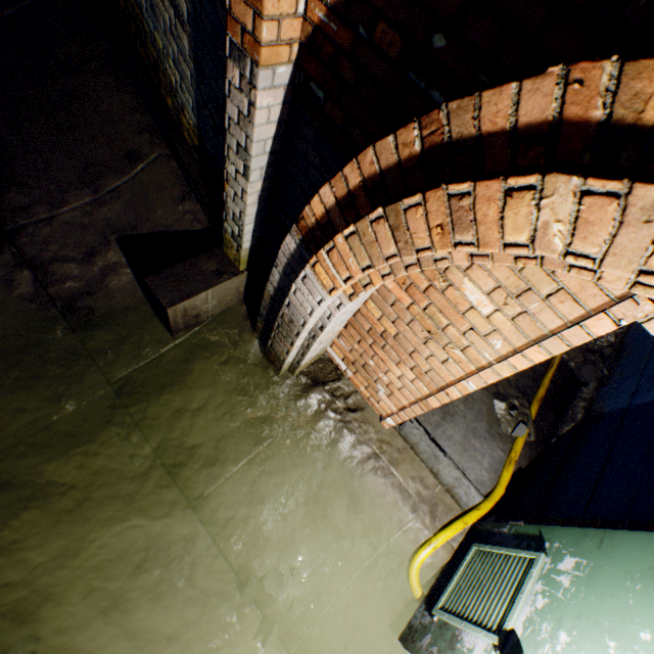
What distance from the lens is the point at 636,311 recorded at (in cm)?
121

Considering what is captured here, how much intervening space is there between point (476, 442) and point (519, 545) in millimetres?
1063

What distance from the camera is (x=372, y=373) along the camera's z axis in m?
2.76

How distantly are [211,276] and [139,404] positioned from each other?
4.14 feet

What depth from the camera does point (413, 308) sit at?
2057mm

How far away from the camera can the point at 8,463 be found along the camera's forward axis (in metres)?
2.47

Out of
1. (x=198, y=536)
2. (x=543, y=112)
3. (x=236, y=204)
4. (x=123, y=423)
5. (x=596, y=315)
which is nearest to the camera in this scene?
(x=543, y=112)

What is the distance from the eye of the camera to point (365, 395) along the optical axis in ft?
9.95

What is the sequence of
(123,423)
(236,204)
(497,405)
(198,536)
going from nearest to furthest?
(236,204) → (198,536) → (123,423) → (497,405)

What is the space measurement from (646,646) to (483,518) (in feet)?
5.05

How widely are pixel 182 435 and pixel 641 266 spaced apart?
118 inches

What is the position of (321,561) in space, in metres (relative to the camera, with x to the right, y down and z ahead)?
(-0.05, 1.89, 2.63)

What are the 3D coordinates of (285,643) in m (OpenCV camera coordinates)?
(-0.30, 2.30, 2.38)

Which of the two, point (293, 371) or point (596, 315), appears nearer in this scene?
point (596, 315)

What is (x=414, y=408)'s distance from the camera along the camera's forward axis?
252cm

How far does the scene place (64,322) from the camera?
276cm

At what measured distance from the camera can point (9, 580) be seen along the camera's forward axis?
2.20m

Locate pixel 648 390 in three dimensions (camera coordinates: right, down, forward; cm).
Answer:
(314, 62, 320)

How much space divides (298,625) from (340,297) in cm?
248

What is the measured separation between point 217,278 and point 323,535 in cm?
230

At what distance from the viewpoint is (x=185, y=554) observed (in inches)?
99.8

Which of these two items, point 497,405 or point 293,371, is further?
point 497,405

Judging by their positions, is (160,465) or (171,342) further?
(171,342)
